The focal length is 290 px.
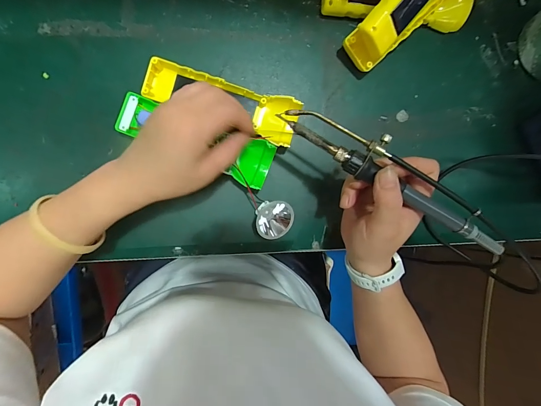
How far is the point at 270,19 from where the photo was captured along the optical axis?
0.327m

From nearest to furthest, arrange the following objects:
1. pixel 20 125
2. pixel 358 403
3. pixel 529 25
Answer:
pixel 358 403 < pixel 20 125 < pixel 529 25

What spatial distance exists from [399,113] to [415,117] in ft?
0.066

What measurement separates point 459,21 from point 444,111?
0.320 feet

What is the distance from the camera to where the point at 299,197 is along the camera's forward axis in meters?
0.346

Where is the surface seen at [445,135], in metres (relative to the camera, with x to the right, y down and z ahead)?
(0.215, -0.083, 0.362)

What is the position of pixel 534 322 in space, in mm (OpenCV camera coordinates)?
(520, 236, 581)

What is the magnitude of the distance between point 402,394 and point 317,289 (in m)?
0.196

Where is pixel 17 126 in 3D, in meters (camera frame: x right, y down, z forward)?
(-0.266, -0.080, 0.309)

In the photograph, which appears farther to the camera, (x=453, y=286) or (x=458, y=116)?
(x=453, y=286)

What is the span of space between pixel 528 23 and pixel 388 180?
0.316 metres

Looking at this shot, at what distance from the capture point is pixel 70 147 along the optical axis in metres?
0.314

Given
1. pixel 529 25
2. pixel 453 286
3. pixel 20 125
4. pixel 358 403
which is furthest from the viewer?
pixel 453 286

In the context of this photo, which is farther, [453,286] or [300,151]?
[453,286]

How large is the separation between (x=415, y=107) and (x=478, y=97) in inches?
3.33

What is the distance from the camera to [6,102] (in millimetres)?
307

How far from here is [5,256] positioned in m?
0.240

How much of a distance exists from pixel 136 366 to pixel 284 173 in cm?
23.1

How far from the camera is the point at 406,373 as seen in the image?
31.7cm

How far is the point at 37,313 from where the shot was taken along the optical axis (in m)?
0.463

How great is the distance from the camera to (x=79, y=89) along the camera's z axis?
1.022 feet

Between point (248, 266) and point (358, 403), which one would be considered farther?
point (248, 266)

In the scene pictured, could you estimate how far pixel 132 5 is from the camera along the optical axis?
1.023 ft
